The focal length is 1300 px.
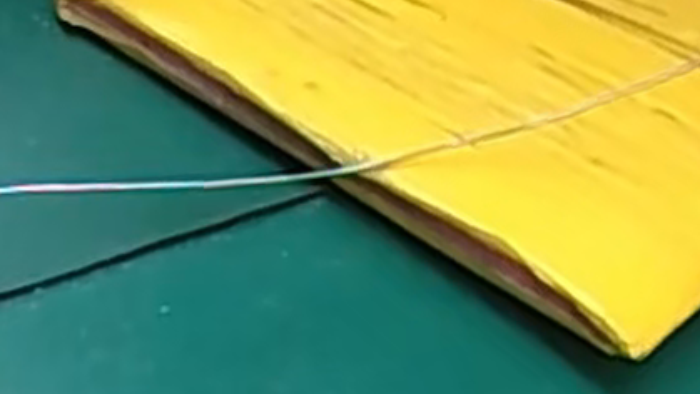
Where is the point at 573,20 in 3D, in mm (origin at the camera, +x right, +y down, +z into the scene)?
(59, -46, 348)

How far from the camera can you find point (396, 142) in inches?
12.02

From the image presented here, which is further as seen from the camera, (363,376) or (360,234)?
(360,234)

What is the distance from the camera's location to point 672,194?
0.297 meters

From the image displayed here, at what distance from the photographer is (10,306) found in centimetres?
28.2

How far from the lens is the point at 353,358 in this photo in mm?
280

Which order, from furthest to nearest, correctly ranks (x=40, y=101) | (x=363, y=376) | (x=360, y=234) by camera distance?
1. (x=40, y=101)
2. (x=360, y=234)
3. (x=363, y=376)

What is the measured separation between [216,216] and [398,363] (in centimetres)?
5.9

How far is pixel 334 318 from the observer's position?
287 millimetres

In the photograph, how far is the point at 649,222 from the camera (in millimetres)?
290

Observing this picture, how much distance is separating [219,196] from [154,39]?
56 mm

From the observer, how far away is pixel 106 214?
29.9cm

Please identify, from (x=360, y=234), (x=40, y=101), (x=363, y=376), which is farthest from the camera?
(x=40, y=101)

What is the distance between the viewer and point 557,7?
0.351m

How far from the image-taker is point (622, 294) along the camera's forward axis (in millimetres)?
275

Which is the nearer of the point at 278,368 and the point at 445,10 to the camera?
the point at 278,368

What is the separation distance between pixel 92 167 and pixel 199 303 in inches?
1.76

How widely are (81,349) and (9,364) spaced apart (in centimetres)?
1.6

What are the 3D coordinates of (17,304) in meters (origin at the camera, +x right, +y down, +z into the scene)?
(-0.074, 0.024, 0.283)

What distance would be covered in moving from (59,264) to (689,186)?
5.67 inches

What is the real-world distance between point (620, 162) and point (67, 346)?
0.436ft

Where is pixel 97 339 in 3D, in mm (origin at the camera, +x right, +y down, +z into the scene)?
(-55, 31, 279)

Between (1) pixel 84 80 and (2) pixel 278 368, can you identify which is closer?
(2) pixel 278 368
